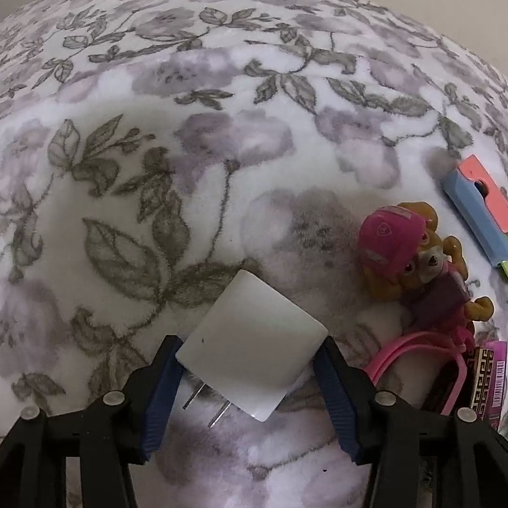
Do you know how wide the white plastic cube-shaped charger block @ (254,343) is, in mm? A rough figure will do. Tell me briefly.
The white plastic cube-shaped charger block @ (254,343) measures 43 mm across.
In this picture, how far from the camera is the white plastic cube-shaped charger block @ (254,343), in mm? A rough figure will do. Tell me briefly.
The white plastic cube-shaped charger block @ (254,343) has a depth from the camera of 105 mm.
